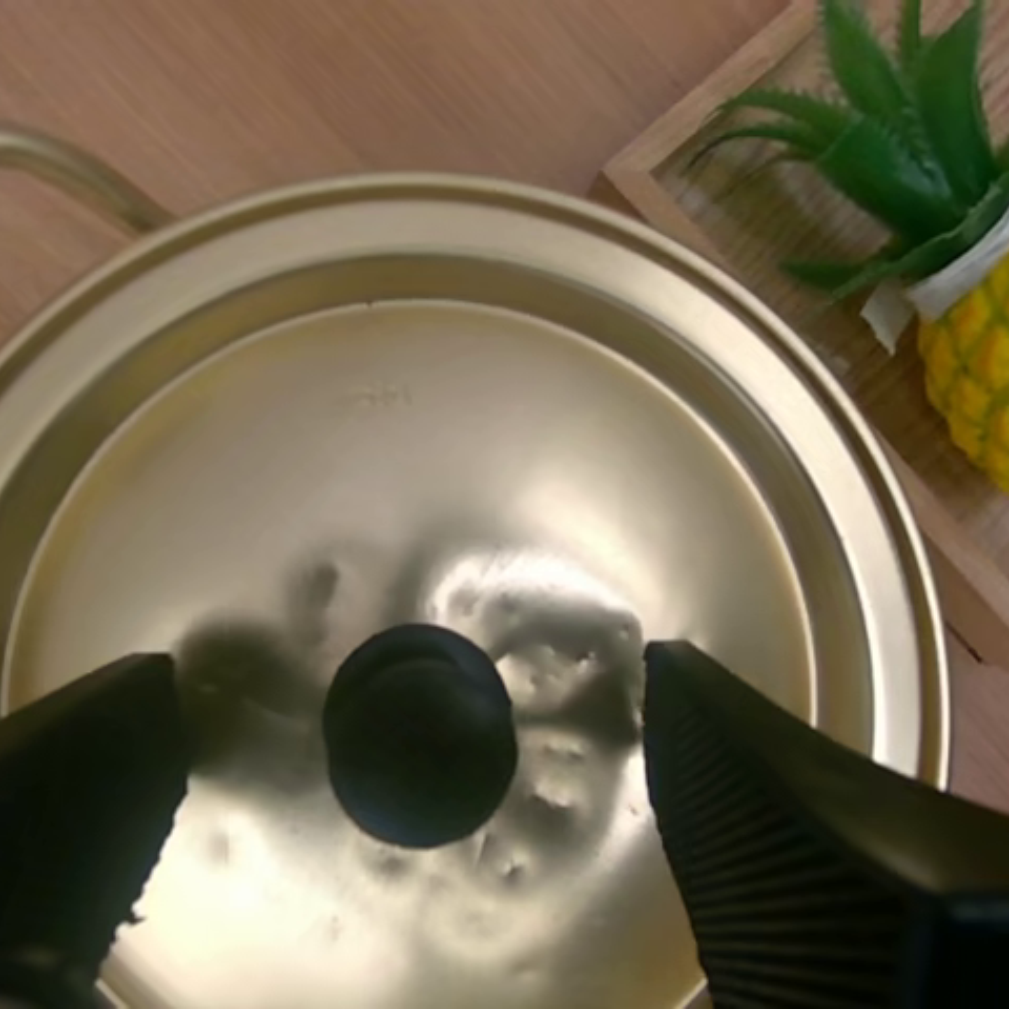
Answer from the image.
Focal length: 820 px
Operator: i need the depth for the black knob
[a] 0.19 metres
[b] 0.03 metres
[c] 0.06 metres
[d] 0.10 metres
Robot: [d]
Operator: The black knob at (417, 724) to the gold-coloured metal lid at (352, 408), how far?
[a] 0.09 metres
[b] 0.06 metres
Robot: [b]
